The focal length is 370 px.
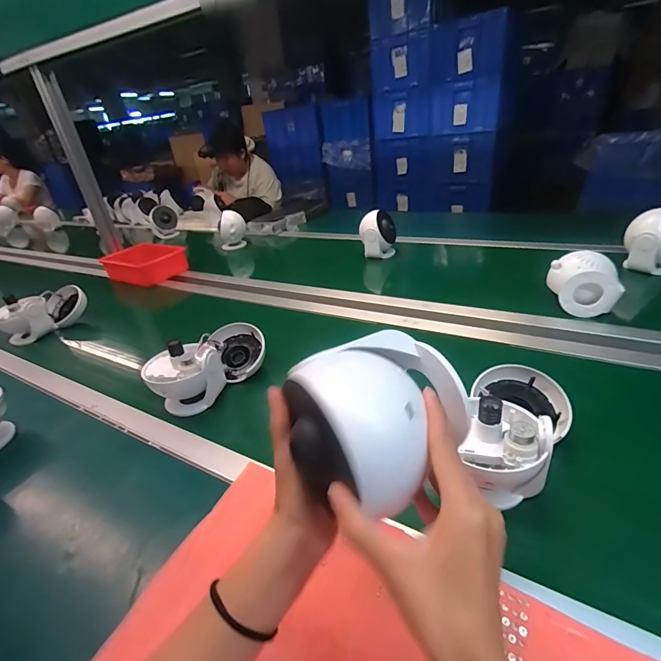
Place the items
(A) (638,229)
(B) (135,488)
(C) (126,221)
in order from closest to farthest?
1. (B) (135,488)
2. (A) (638,229)
3. (C) (126,221)

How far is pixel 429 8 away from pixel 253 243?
1879mm

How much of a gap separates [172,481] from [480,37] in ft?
8.39

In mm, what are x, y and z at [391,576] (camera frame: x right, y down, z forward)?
(33, 134, 204)

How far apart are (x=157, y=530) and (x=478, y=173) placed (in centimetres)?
253.9

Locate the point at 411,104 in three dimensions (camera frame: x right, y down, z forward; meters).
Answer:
(0.524, -1.460, 2.421)

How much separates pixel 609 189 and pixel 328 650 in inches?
101.10

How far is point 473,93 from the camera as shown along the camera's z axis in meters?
2.16

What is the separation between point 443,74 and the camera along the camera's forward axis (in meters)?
2.17

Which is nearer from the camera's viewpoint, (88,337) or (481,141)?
(88,337)

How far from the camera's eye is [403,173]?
267.8 centimetres

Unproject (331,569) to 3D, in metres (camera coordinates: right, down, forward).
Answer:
(0.001, 0.232, 0.364)

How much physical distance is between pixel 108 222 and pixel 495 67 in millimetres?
2144

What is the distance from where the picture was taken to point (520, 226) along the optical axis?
7.854ft

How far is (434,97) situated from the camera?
2.26 metres

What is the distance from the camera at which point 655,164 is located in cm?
186.3

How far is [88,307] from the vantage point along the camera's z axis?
1003mm

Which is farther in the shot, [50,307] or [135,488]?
[50,307]

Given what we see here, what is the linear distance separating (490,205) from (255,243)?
5.554 ft

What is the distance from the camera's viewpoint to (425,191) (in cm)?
260.4

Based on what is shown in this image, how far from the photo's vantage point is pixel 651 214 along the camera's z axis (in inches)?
32.84

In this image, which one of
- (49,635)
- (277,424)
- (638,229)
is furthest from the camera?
(638,229)

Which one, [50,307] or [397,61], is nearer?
[50,307]
